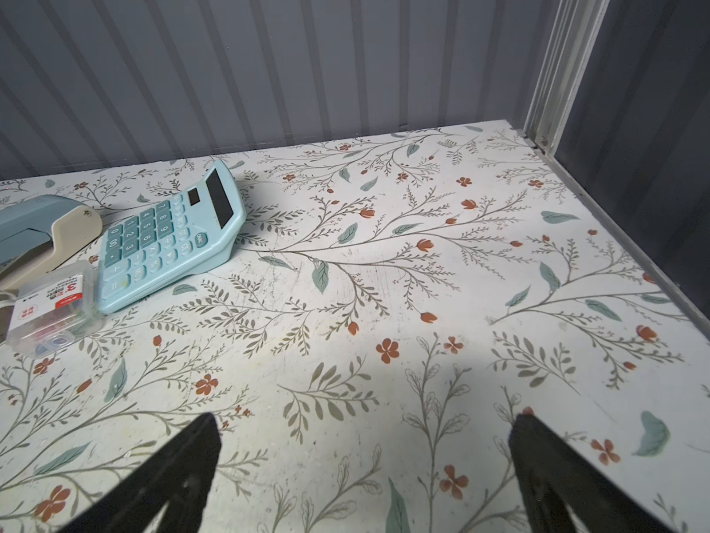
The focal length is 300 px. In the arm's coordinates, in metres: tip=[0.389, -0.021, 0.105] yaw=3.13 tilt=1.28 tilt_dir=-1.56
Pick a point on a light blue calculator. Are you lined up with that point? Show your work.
Light blue calculator: at (171, 243)
Where the gripper would land if lowered vertically: (381, 500)
Error right in the picture ≈ -0.189 m
Error up in the picture ≈ 0.176 m
Picture right, in the arm's axes = (cos(yaw), sin(yaw)) = (cos(3.13), sin(3.13)) = (-1.000, 0.012)
Picture up, in the arm's axes = (-sin(yaw), cos(yaw)) = (-0.012, -1.000)
Move = error right × picture right + error up × picture up = -0.189 × (-1.000, 0.012) + 0.176 × (-0.012, -1.000) = (0.187, -0.178) m
New position = tip + move = (0.389, -0.021) + (0.187, -0.178) = (0.576, -0.199) m
Length of the move = √(0.187² + (-0.178)²) = 0.258 m
Lined up (within 0.02 m)? 0.258 ≥ 0.02, so no
